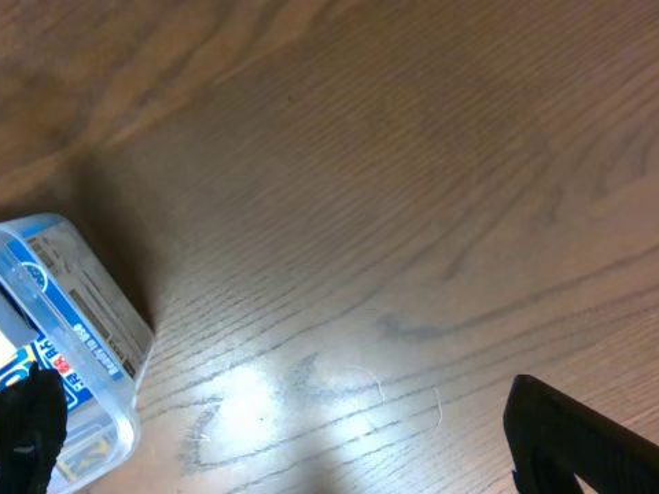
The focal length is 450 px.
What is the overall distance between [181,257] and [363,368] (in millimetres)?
145

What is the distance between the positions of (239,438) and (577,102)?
1.032ft

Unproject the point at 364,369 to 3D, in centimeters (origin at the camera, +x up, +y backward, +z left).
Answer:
(-8.5, -31.4, -2.4)

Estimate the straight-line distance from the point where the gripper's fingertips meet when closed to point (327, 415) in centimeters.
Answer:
23.9

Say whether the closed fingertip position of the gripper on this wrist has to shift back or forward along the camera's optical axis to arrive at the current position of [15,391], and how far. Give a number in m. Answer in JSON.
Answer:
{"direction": "back", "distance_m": 0.019}

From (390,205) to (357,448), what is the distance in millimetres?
179

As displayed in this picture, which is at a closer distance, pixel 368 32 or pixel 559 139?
pixel 368 32

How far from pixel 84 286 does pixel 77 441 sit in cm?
8.4

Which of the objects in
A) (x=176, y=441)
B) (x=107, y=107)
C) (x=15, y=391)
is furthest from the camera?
(x=176, y=441)

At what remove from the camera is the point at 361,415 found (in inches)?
12.67

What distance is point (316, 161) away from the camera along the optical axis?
0.902 ft

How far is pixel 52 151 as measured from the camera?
24.9cm

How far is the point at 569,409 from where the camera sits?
81mm

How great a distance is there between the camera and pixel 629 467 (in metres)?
0.067

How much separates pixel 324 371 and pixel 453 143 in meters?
0.172

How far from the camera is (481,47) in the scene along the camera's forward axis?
274mm

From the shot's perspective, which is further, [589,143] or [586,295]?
[586,295]

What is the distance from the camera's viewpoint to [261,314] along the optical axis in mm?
293

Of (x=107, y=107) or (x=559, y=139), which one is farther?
(x=559, y=139)

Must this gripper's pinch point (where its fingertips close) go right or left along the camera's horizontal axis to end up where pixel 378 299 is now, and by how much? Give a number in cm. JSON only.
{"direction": "right", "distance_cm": 4.2}

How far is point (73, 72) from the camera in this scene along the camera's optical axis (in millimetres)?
241

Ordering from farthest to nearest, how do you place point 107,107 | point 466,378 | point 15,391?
1. point 466,378
2. point 107,107
3. point 15,391

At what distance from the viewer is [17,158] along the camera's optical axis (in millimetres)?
247

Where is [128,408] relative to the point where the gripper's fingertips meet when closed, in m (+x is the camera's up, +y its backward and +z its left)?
(-0.039, -0.100, 0.082)

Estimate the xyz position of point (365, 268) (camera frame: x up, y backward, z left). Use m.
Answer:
(-0.014, -0.296, -0.023)

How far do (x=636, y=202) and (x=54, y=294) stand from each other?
35.4 cm

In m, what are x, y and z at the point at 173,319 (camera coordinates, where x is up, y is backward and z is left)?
(-0.048, -0.285, 0.103)
